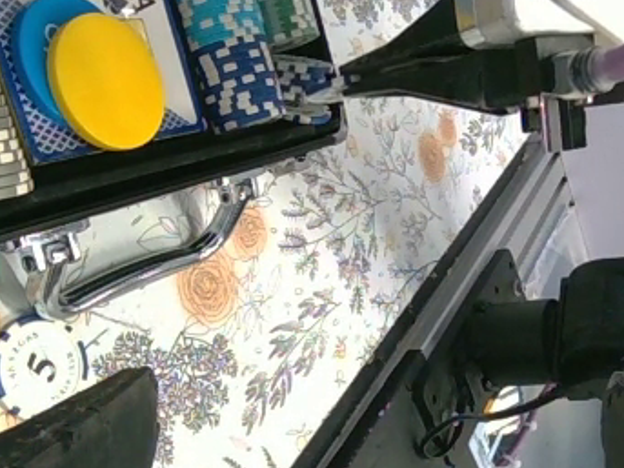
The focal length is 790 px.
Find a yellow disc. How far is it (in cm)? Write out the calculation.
Pixel: (104, 77)
Endpoints: (79, 16), (132, 148)
Apparent size = √((132 - 79)² + (148 - 16)²) = 142 px
Actual size ≈ 4.9 cm
Depth = focal length × actual size / apparent size = 790 × 4.9 / 142 = 27.3 cm
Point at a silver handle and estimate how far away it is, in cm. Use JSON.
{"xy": [60, 297], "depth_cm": 29.7}
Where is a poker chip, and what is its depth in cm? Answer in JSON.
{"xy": [40, 365], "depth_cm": 29.1}
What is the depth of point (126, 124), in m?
0.29
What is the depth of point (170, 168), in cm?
31.7
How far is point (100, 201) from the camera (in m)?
0.28
